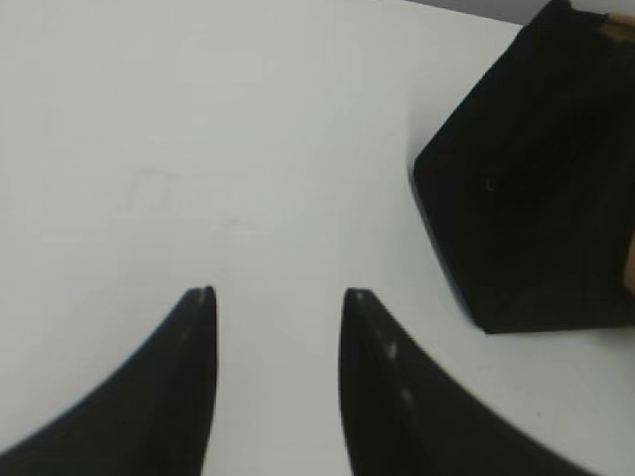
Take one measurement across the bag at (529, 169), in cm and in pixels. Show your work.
Physical size: about 19.3 cm
Edges: (529, 24), (529, 330)
Apparent size = 330 - 24 = 306 px
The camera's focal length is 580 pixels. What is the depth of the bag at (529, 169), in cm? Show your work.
Depth = focal length * physical size / apparent size = 580 * 19.3 / 306 = 36.6 cm
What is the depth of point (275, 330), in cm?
34.7
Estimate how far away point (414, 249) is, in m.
0.412
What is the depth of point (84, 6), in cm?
52.4
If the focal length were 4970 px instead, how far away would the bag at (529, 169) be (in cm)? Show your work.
Depth = focal length * physical size / apparent size = 4970 * 19.3 / 306 = 313.5 cm
